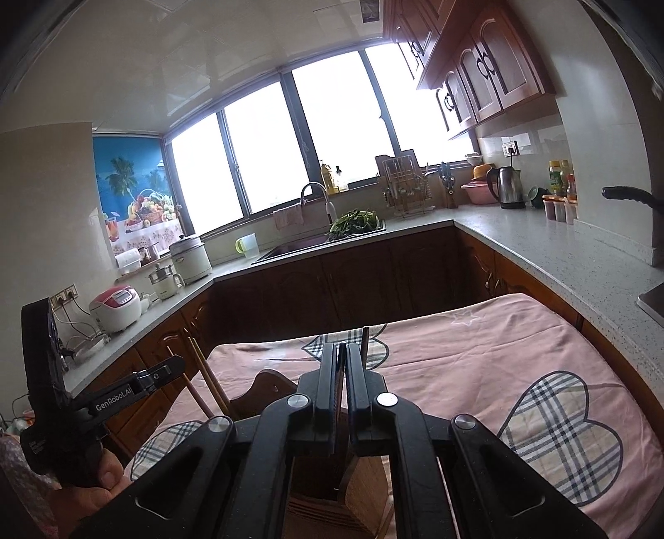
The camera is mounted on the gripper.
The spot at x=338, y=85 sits 62 inches from the camera.
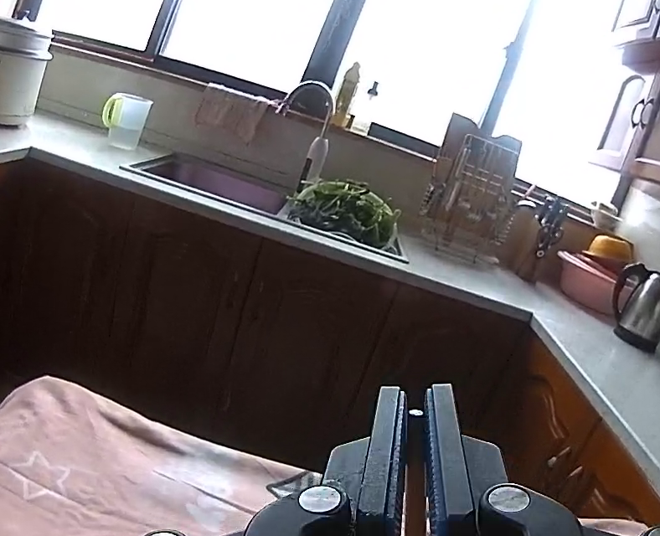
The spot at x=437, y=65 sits 72 inches from the camera.
